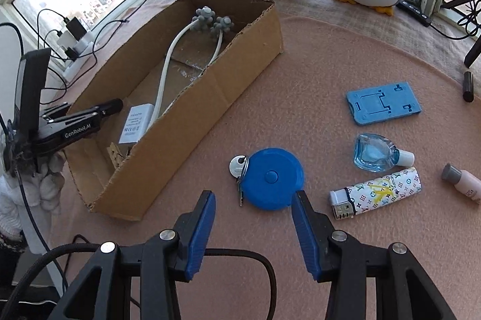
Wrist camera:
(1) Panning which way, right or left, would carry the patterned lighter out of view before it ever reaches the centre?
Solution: left
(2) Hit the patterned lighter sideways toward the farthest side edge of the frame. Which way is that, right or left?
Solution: left
